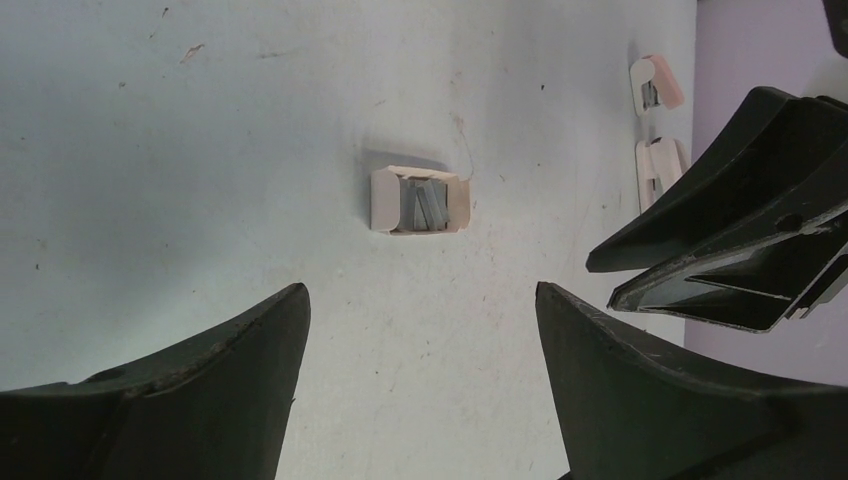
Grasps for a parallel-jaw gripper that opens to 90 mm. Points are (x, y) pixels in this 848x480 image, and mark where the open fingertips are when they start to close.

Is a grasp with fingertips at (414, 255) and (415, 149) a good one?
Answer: Yes

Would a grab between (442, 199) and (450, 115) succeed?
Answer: No

